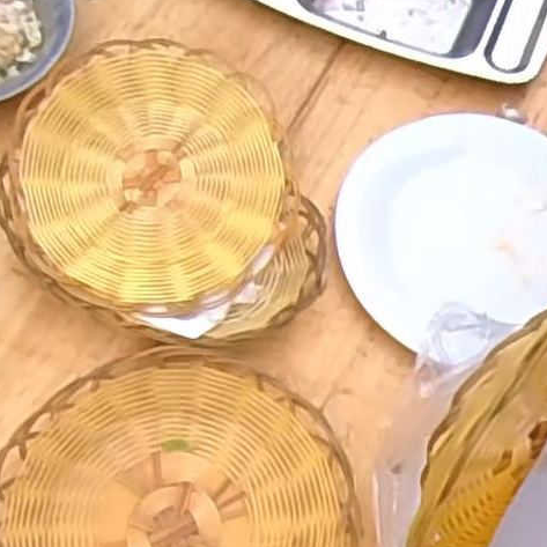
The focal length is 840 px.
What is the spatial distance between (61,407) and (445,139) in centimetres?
37.1

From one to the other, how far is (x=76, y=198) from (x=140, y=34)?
8.22 inches

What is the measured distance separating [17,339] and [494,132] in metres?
0.415

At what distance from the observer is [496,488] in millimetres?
346

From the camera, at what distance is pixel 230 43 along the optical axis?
746 millimetres

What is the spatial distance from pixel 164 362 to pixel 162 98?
20.5 centimetres

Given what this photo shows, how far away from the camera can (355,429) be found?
0.589 m

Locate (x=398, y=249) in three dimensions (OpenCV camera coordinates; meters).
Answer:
(0.094, -0.018, 0.640)

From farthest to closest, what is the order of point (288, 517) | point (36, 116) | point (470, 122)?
point (470, 122) → point (36, 116) → point (288, 517)

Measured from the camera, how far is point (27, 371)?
0.605 m

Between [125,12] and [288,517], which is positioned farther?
[125,12]

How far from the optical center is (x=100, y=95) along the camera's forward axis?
2.086 ft

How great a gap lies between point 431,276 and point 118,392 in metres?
0.247

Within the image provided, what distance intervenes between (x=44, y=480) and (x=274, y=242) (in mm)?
234

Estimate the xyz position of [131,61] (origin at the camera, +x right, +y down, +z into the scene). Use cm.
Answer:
(-10.8, -16.0, 64.0)

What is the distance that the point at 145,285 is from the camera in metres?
0.607

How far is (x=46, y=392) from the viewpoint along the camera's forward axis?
0.598 m

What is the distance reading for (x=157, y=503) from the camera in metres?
0.555

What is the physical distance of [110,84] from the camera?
0.638 m

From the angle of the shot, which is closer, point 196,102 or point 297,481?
point 297,481

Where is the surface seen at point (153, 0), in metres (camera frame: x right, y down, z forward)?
(-0.108, -0.244, 0.761)

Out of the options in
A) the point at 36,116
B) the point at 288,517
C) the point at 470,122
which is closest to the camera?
the point at 288,517
